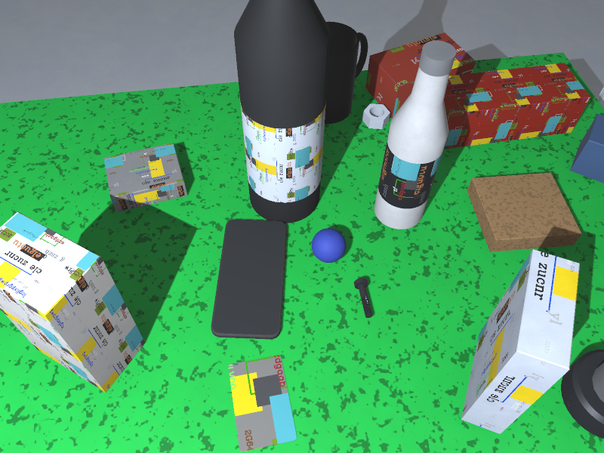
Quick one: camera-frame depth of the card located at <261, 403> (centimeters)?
52.7 cm
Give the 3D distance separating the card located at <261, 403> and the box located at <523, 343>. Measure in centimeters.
25.5 cm
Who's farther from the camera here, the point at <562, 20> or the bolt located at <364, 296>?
the point at <562, 20>
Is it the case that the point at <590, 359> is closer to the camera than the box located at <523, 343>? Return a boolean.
false
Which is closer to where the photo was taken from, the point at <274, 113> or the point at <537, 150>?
the point at <274, 113>
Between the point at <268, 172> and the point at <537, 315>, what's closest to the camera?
the point at <537, 315>
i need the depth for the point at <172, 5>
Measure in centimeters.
200.7 cm
